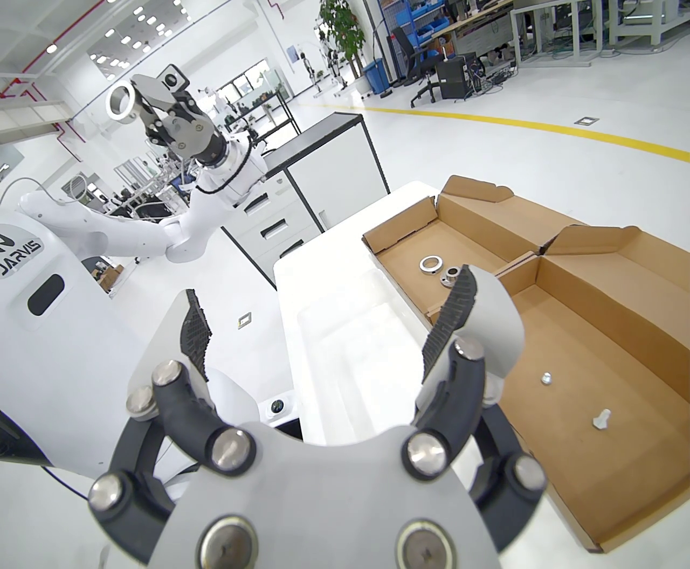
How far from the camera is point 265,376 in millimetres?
1414

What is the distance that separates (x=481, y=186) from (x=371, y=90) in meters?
5.179

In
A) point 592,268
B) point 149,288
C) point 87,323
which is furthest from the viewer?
point 149,288

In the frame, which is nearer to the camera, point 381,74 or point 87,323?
point 87,323

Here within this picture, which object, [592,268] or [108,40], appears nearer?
[592,268]

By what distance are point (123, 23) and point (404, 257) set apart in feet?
22.641

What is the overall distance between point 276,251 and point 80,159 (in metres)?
6.578

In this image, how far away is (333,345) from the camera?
0.566 meters

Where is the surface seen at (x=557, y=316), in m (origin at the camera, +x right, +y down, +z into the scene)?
(0.370, 0.063, 0.397)

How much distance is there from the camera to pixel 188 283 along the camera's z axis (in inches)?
109.52

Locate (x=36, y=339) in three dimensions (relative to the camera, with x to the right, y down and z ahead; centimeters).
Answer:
(-34.0, 7.2, 28.6)

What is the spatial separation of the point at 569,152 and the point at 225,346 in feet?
8.720

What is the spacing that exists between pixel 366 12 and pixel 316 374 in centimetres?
581.1

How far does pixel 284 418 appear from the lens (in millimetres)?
869

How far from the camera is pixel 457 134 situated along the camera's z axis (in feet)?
7.979

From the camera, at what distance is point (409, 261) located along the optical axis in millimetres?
631

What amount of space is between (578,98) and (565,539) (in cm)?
307.2

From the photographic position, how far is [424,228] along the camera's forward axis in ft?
2.280

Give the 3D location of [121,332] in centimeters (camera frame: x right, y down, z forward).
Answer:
(-32.7, 8.8, 40.4)

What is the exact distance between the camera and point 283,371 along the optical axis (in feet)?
4.520

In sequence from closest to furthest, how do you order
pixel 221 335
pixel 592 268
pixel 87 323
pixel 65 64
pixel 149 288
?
pixel 87 323
pixel 592 268
pixel 221 335
pixel 149 288
pixel 65 64

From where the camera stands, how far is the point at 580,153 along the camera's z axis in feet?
5.035
